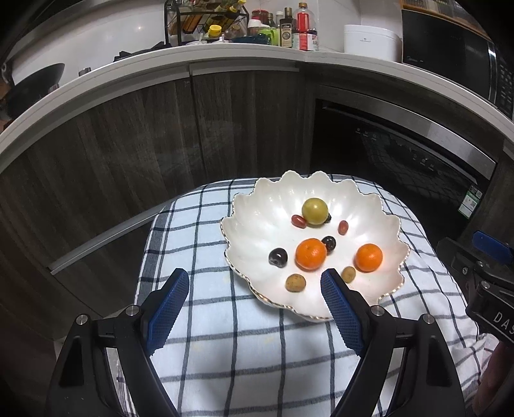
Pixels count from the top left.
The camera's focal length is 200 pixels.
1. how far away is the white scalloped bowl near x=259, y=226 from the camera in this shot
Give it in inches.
13.3
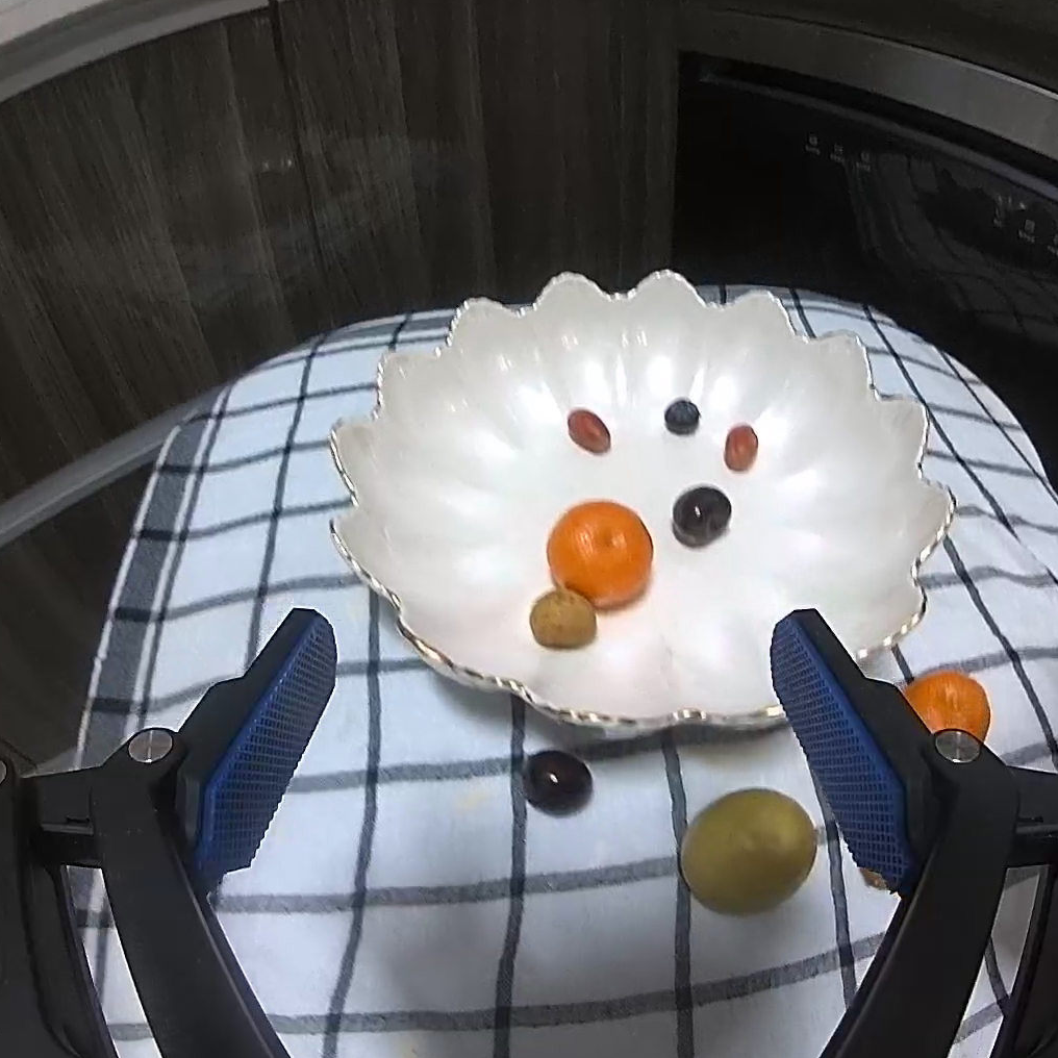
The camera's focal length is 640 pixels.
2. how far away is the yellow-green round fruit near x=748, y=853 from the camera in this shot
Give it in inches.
6.6
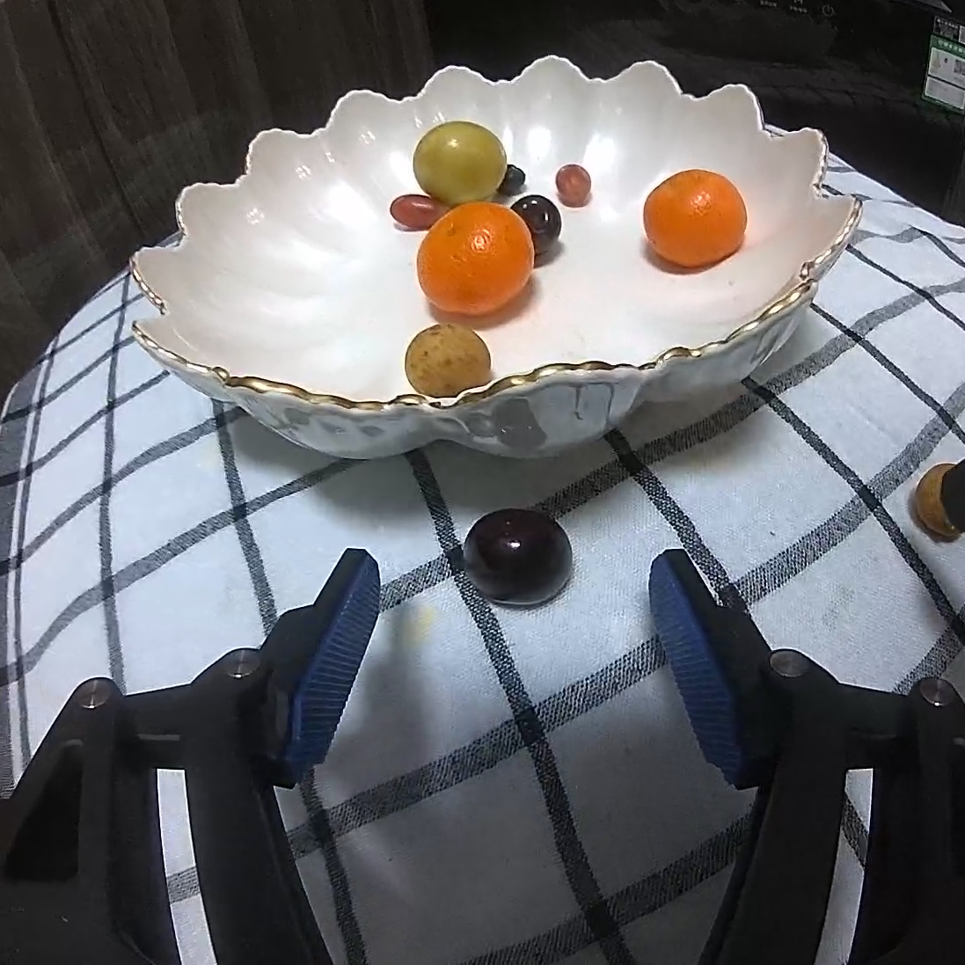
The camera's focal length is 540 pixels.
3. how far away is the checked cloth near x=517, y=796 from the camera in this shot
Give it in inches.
4.2
